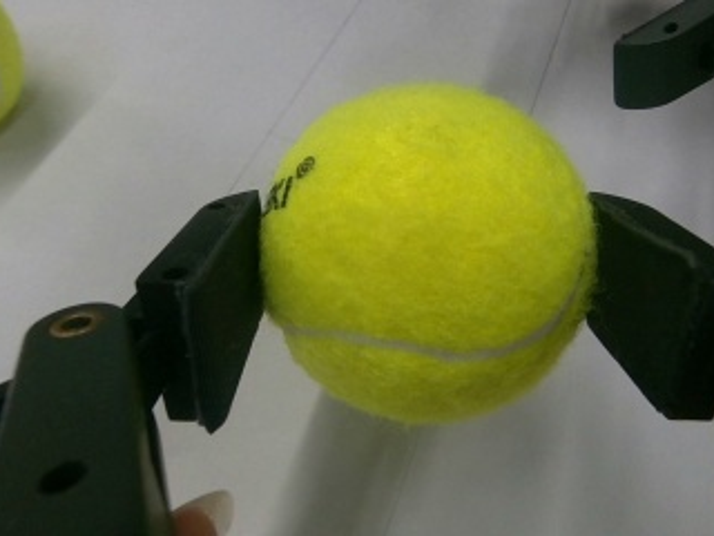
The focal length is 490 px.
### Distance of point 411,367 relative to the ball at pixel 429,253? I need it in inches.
0.8 inches.

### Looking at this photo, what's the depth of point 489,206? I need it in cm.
7.6 centimeters.

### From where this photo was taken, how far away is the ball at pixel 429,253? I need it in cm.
7.8 centimeters.

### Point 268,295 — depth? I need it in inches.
4.0 inches.

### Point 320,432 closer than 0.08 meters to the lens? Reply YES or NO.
NO.

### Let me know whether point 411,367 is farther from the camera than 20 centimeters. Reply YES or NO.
NO.

